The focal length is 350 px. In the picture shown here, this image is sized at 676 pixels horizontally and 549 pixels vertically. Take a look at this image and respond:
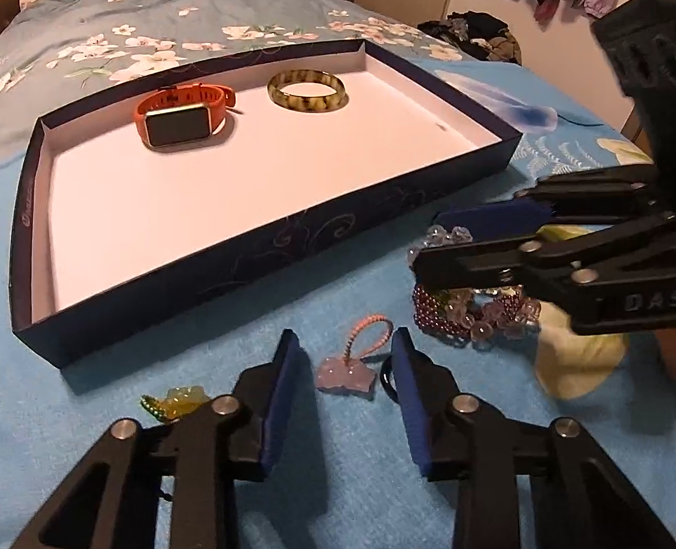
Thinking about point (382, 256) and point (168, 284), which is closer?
point (168, 284)

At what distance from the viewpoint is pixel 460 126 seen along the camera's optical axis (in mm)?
244

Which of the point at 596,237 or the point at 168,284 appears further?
the point at 168,284

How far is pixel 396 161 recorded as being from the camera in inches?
8.32

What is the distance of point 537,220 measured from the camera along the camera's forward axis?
14.2 centimetres

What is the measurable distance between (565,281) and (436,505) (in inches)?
3.46

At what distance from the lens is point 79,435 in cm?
9.5

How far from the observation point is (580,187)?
0.425 feet

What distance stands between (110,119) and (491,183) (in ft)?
0.92

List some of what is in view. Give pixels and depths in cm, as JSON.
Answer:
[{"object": "blue floral quilt", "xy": [126, 27], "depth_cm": 56.2}]

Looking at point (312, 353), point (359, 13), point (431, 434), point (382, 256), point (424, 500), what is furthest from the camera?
point (359, 13)

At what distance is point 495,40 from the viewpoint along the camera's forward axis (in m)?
1.24

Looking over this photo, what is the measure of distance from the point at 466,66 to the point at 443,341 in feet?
1.28

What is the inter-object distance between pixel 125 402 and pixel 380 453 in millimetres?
96

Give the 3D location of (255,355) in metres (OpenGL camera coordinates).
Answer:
(-0.031, -0.031, -0.128)

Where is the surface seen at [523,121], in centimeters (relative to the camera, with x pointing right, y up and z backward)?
(18.6, 15.0, -28.7)

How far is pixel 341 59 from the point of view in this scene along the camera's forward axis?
0.921 feet

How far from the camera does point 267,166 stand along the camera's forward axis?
0.19 meters
